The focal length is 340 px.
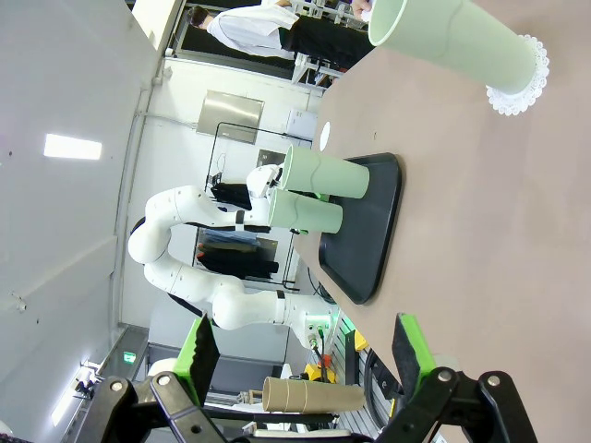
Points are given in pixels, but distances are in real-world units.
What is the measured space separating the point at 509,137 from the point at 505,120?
2.1 cm

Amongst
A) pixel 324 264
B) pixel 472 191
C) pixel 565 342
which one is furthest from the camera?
pixel 324 264

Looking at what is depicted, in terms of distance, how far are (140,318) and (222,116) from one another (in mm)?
3019

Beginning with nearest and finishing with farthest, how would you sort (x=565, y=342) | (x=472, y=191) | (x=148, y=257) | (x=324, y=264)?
(x=565, y=342) < (x=472, y=191) < (x=324, y=264) < (x=148, y=257)

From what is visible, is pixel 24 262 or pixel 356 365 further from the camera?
pixel 24 262

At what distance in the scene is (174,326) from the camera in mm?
4302

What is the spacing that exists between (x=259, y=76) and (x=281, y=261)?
255.1 cm

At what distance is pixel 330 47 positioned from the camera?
2253 millimetres

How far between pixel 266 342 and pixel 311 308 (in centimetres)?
376.1

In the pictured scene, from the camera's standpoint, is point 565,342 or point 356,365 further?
point 356,365

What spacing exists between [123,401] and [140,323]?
16.159 ft

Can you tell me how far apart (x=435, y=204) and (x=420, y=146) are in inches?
4.27

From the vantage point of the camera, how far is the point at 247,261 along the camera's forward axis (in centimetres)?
424.2

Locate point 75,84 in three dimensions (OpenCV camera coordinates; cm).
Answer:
(-189.2, -123.3, 217.8)

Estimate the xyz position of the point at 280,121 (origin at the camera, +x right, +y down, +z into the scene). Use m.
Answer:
(-0.267, -1.460, 4.297)

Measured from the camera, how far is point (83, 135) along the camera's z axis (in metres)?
2.586

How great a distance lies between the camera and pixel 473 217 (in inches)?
13.11

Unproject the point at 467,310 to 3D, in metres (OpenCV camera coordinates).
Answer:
(0.176, 0.084, 0.317)

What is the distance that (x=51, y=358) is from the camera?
2360mm

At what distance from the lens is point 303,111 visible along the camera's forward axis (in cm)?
414.3

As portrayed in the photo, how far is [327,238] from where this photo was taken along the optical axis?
2.697 ft

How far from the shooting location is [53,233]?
2356 mm

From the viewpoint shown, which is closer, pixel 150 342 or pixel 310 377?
pixel 310 377
